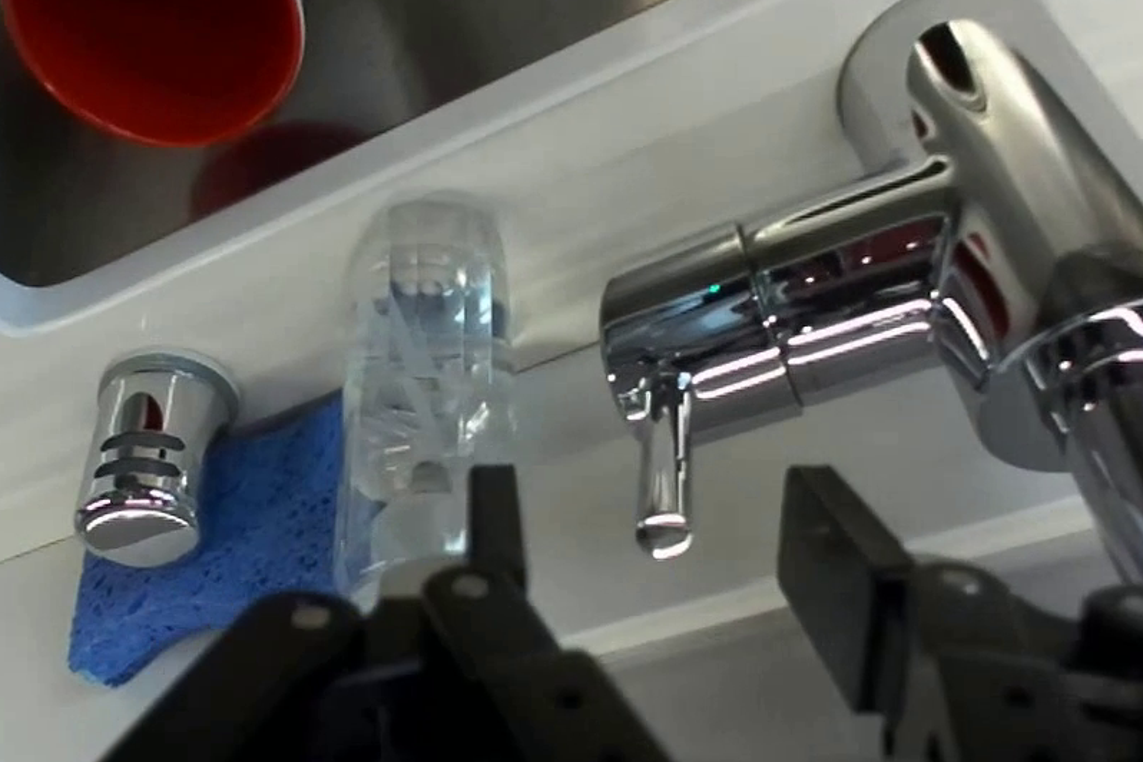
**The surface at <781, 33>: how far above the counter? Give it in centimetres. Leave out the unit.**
0.0

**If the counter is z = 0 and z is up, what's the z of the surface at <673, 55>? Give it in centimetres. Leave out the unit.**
0.0

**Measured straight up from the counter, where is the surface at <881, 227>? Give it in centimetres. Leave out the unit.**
6.4

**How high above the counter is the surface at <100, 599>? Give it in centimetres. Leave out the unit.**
5.3

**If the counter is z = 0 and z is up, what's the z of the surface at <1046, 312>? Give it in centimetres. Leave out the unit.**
9.7

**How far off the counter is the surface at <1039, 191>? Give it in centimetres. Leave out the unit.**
7.0

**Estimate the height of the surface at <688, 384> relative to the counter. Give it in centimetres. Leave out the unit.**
8.0

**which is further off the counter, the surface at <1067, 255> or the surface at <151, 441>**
surface at <1067, 255>

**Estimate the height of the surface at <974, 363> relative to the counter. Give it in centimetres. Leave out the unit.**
9.5

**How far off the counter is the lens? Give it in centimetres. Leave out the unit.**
23.6

